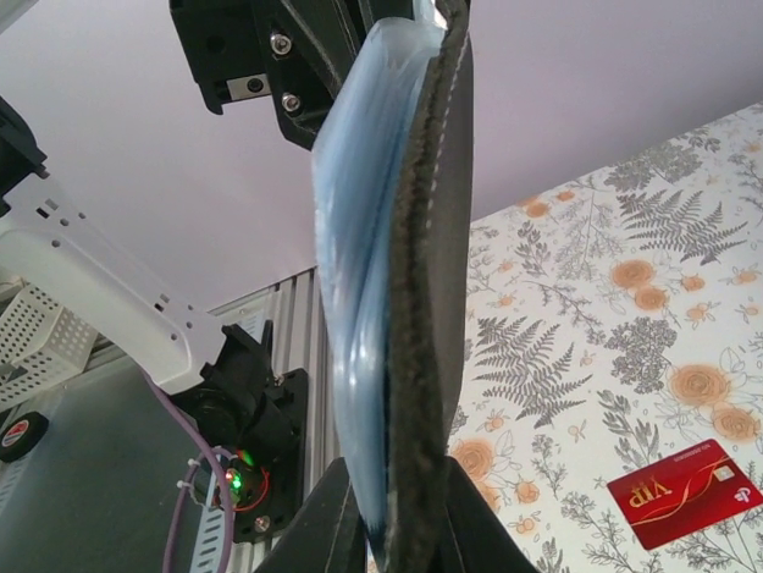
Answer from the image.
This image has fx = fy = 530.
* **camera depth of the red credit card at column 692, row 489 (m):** 0.366
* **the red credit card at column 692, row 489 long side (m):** 0.086
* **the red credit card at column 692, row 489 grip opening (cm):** 5.2
